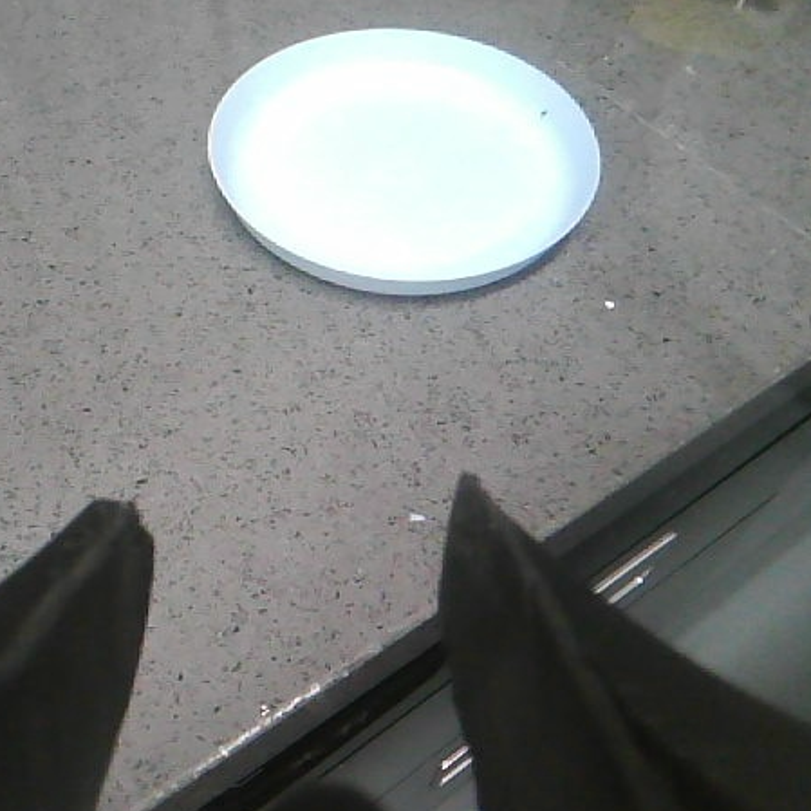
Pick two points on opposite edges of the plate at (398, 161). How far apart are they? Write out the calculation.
Real size ≈ 18.2 cm
Edge pixels: (210, 161), (598, 161)
Apparent size = 598 − 210 = 388 px
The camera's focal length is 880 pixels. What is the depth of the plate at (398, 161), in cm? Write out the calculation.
Distance from the camera = focal length × real size / apparent size = 880 × 18.2 / 388 = 41.3 cm
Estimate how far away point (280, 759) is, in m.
0.300
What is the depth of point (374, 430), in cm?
34.4
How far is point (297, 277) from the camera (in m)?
0.393
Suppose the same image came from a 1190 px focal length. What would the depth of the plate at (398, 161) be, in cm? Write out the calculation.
Distance from the camera = focal length × real size / apparent size = 1190 × 18.2 / 388 = 55.8 cm
